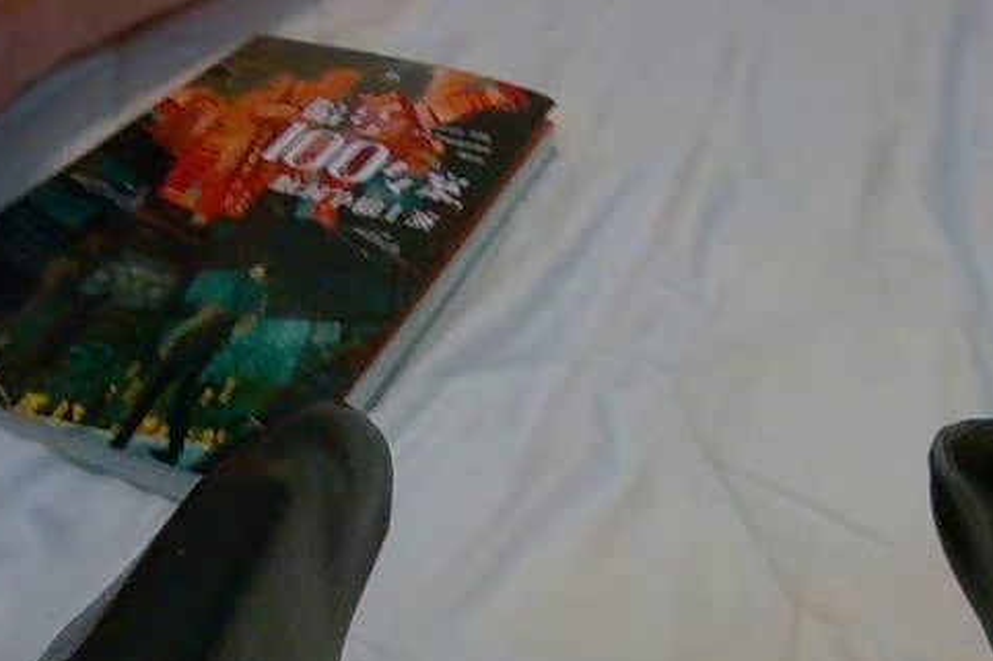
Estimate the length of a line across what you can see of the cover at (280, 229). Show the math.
True span ≈ 20.5 cm
Endpoints: (18, 411), (496, 81)
Span in pixels = √((496 − 18)² + (411 − 81)²) = 581 px
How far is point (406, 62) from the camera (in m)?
0.348
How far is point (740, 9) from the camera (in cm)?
44.2
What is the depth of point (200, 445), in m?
0.220
